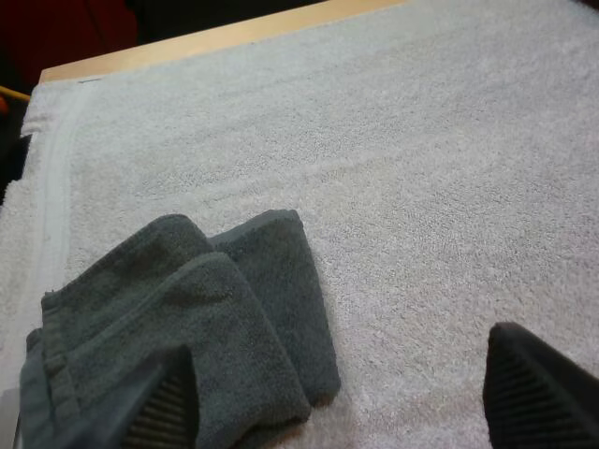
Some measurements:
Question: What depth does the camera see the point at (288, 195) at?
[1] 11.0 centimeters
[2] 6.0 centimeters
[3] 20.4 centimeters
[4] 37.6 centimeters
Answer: 4

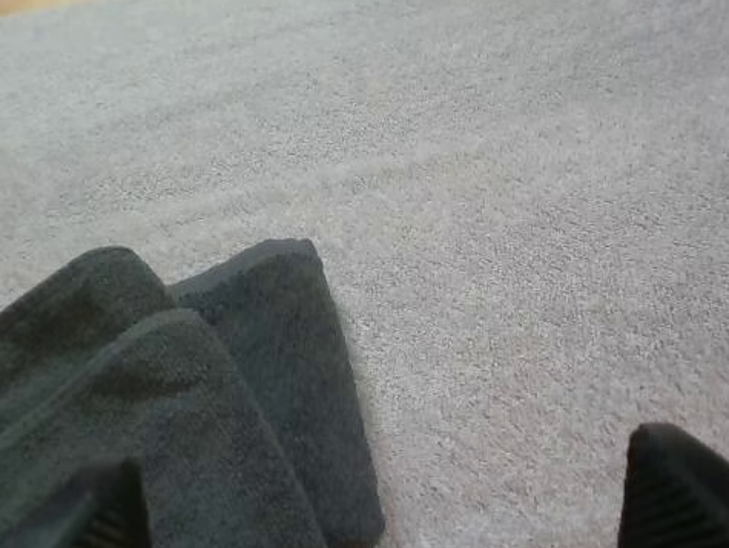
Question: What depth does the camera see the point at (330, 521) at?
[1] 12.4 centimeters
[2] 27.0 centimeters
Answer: 2

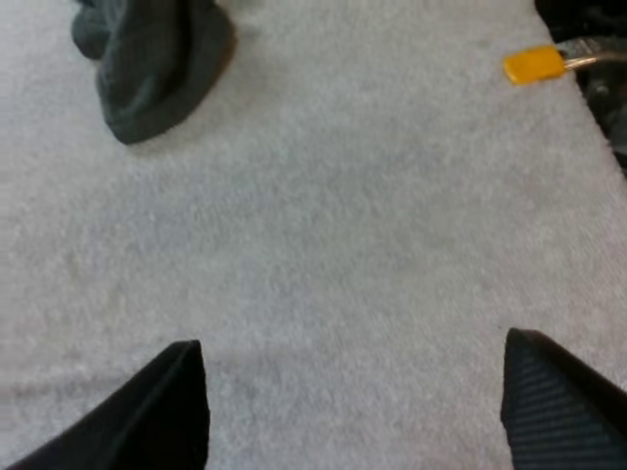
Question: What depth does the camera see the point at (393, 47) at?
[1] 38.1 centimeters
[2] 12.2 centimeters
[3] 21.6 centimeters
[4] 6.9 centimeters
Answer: 1

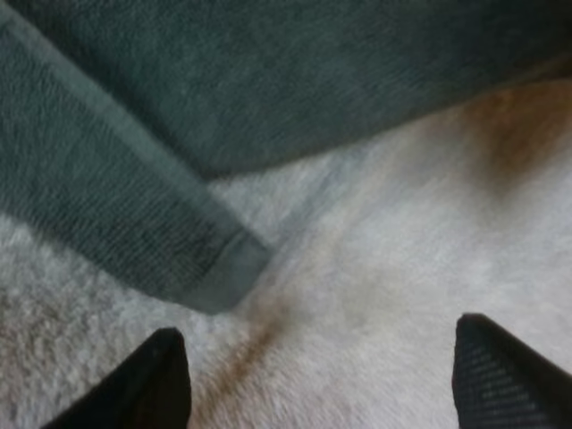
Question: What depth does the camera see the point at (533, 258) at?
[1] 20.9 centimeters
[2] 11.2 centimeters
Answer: 1

